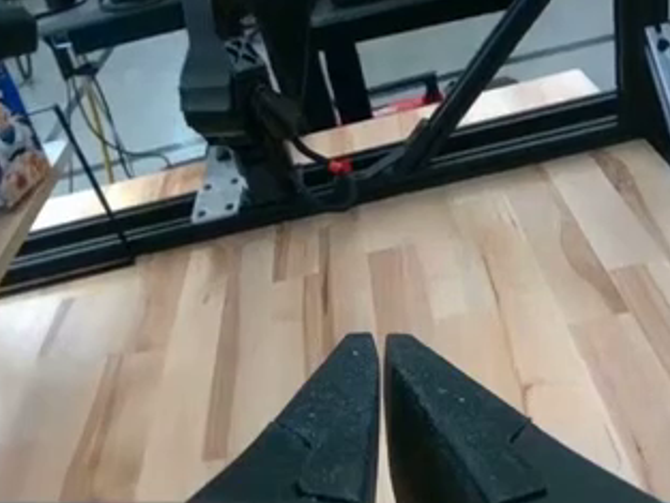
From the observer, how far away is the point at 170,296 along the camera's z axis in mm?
640

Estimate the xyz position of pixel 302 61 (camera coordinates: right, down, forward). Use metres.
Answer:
(-0.049, -0.287, 1.040)

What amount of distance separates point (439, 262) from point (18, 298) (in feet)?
1.417

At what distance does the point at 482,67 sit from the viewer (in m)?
0.614

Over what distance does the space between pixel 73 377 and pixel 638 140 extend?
0.553 m

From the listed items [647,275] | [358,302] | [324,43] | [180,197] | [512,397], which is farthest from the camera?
[324,43]

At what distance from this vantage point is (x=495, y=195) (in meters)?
0.642

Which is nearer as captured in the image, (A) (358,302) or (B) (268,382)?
(B) (268,382)

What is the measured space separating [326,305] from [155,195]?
0.312m

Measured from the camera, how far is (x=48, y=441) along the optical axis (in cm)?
52.4

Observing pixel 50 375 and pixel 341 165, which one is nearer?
pixel 50 375

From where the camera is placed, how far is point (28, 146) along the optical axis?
557 mm

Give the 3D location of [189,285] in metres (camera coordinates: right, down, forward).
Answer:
(-0.136, 0.032, 0.645)

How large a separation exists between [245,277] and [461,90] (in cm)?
25.8

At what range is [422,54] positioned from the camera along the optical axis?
253.6 cm

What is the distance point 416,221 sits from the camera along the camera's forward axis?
2.100 feet

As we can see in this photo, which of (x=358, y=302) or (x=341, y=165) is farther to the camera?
(x=341, y=165)

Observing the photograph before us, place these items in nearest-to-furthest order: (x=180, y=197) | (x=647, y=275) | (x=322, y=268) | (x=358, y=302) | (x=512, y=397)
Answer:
(x=512, y=397), (x=647, y=275), (x=358, y=302), (x=322, y=268), (x=180, y=197)

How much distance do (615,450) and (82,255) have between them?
53.2cm

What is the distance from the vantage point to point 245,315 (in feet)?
1.935

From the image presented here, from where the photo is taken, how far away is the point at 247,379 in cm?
52.6

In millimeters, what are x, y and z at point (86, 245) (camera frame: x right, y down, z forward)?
(-261, -7, 718)

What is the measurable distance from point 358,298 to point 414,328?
6.3cm
